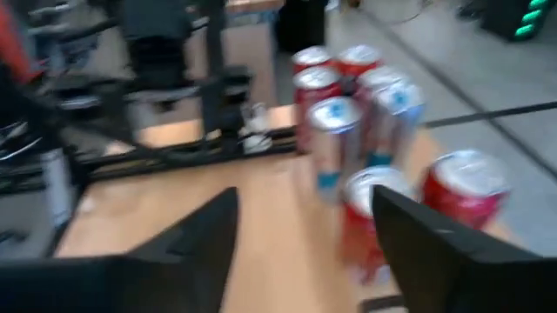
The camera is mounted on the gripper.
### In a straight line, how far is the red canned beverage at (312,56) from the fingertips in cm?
32.5 centimetres

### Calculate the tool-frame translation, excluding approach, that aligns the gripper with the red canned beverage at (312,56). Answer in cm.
right 3.4 centimetres, then up 4.7 centimetres

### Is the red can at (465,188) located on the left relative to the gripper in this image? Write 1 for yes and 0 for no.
0

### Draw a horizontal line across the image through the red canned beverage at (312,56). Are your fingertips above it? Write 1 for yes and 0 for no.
0

